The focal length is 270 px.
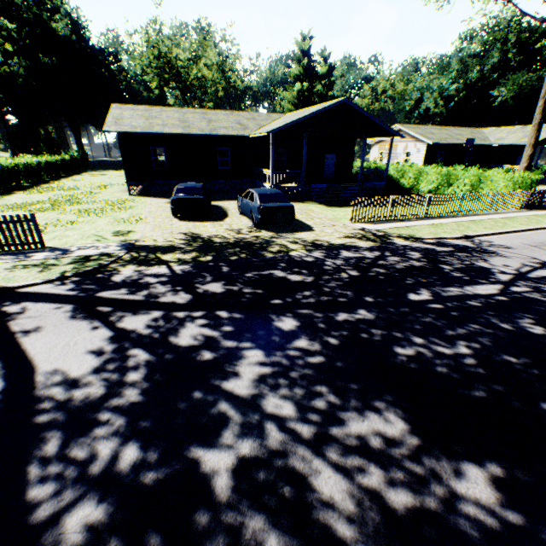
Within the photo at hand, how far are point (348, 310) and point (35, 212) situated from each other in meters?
18.3

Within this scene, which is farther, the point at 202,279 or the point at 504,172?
the point at 504,172

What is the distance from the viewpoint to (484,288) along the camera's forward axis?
756 centimetres

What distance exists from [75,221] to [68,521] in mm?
14357

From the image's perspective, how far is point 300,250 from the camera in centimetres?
1017

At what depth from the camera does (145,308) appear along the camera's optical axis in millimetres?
6379

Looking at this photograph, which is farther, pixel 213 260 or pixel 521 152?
pixel 521 152

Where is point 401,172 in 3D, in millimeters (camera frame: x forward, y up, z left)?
(26500, 9730, -12463)

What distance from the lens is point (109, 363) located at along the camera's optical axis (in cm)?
473

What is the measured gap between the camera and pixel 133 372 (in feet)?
15.0

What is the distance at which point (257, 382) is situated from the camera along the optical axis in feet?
14.5

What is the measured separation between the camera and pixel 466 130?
1508 inches

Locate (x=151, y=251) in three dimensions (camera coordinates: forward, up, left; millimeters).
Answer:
(9812, 782, 4370)

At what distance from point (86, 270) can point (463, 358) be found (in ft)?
31.7

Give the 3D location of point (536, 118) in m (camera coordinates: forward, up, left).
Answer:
(18.28, 10.37, -17.62)

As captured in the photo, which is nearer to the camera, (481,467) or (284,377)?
(481,467)

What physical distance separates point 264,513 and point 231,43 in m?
83.7

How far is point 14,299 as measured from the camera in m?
6.70

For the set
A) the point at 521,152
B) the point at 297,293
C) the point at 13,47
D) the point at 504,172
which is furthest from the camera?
the point at 13,47

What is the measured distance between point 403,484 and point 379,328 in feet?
10.0

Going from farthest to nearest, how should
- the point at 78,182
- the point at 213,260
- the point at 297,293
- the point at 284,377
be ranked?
the point at 78,182, the point at 213,260, the point at 297,293, the point at 284,377

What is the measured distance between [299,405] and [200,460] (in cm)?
150

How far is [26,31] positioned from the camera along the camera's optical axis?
167 feet
